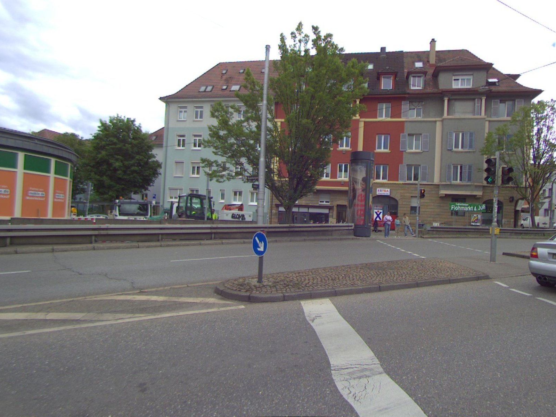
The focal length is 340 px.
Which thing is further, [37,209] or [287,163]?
[287,163]

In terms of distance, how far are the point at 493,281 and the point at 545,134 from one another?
28.3 meters

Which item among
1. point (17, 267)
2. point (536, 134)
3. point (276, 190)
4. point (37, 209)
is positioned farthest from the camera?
point (536, 134)

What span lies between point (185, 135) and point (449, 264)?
38828 mm

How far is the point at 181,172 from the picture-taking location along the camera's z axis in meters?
42.7

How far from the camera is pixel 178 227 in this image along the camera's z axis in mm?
13212

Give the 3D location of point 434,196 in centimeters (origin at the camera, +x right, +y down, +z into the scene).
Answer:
(1663, -124, 3535)

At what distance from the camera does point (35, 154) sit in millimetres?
12779

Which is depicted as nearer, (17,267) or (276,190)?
(17,267)

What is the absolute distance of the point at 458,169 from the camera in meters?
38.7

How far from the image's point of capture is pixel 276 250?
11.9 metres

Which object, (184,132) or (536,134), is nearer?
(536,134)

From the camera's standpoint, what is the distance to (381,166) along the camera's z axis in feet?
122

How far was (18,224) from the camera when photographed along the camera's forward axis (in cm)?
1032

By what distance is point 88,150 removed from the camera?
4171 cm

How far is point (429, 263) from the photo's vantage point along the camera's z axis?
8436 mm

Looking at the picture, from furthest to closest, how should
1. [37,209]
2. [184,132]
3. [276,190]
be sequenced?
[184,132] → [276,190] → [37,209]

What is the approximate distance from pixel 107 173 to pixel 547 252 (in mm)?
45937

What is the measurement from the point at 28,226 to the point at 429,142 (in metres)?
35.2

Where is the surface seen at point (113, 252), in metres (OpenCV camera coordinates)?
(-4.57, 1.18, 9.80)

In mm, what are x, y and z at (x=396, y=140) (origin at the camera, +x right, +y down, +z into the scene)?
(12875, -7139, 36563)

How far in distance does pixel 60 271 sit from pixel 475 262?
34.0ft

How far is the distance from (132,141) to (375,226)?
32.5 m
